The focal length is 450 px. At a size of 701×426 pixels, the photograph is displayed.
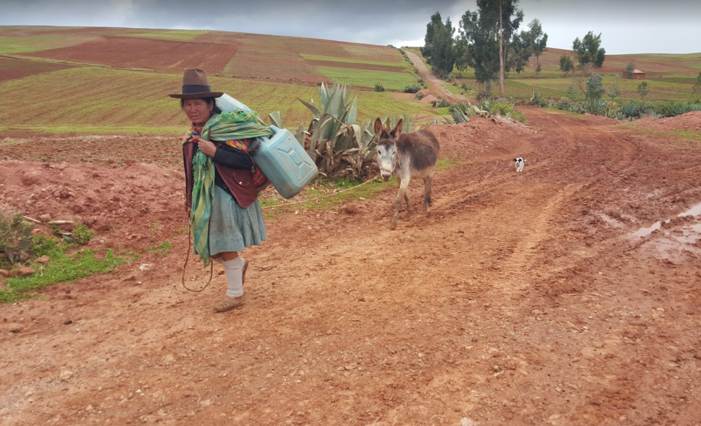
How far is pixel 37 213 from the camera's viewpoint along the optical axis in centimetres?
629

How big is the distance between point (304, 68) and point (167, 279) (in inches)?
2382

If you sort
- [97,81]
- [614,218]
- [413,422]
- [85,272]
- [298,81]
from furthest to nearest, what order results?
[298,81]
[97,81]
[614,218]
[85,272]
[413,422]

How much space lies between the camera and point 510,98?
41062mm

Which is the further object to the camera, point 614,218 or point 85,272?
point 614,218

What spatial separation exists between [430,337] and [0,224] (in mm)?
5174

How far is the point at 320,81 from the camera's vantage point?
161 feet

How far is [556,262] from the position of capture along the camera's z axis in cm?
563

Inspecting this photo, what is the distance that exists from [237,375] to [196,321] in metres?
1.14

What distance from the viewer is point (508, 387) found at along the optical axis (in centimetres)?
326

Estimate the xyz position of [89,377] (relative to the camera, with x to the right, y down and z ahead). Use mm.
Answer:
(-2054, 1295, 3561)

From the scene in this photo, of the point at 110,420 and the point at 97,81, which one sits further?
the point at 97,81

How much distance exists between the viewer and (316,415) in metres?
3.06

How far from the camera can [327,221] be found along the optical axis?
26.0 ft

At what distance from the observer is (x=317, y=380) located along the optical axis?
11.3 ft

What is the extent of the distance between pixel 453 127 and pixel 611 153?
5.31m

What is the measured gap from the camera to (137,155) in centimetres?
1168

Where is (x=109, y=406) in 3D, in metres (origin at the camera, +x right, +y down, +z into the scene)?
(-1.71, 1.37, 3.21)

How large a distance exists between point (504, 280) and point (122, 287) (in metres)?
4.45

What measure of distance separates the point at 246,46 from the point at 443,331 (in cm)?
8206

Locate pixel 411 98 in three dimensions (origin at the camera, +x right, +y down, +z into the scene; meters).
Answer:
(5.68, -10.75, 42.44)

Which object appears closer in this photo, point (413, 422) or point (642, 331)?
point (413, 422)

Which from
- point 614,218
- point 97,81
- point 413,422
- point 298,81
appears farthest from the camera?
point 298,81
